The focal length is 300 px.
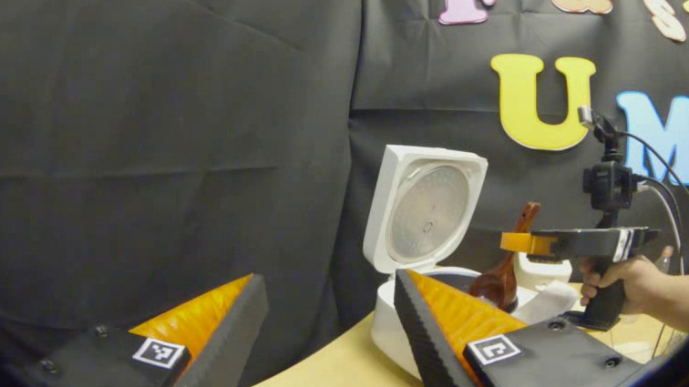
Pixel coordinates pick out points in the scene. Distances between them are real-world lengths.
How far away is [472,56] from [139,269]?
3.888ft

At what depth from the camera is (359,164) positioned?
1076 millimetres

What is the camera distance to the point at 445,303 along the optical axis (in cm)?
11.7

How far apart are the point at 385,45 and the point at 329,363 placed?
119.4cm

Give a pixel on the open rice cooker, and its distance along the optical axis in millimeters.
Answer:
(426, 219), 534 millimeters

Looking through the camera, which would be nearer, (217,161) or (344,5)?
(217,161)

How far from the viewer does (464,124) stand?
0.864 meters

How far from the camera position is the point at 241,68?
2.062ft

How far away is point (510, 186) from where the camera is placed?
815 mm

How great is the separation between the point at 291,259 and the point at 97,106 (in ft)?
2.451

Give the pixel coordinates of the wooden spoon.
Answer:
(503, 272)

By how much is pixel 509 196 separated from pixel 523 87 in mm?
392

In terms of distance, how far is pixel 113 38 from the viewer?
33.0cm

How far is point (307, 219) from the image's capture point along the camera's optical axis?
37.98 inches

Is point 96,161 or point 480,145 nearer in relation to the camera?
point 96,161

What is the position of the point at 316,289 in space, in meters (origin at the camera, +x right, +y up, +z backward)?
(-0.102, -0.424, -1.071)

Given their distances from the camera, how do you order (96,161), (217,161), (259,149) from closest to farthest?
(96,161) → (217,161) → (259,149)

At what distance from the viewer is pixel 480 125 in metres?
0.833

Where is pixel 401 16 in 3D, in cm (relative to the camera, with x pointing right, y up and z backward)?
(24.8, 81.1, -97.1)
